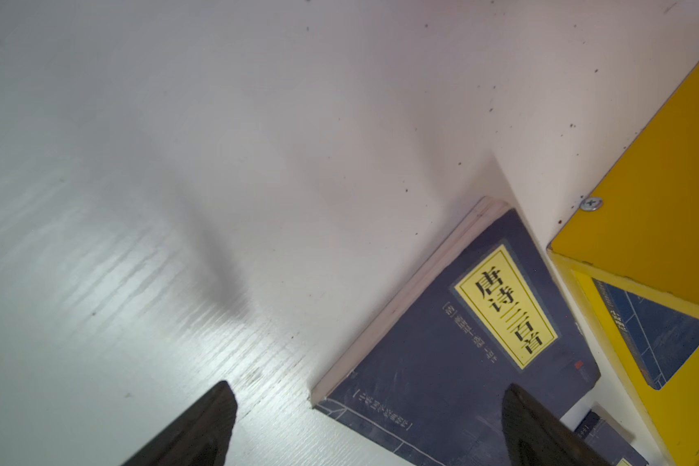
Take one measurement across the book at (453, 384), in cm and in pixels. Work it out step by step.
Physical size ≈ 13.7 cm
Opposite edges: (392, 452), (551, 276)
Apparent size = √((551 − 392)² + (452 − 276)²) = 237 px
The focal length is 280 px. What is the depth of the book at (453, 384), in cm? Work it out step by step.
Depth = focal length × physical size ÷ apparent size = 280 × 13.7 ÷ 237 = 16.2 cm
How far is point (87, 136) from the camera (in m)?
0.087
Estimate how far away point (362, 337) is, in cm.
14.3
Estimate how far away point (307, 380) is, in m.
0.139
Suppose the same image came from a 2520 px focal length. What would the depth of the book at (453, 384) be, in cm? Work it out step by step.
Depth = focal length × physical size ÷ apparent size = 2520 × 13.7 ÷ 237 = 145.7 cm
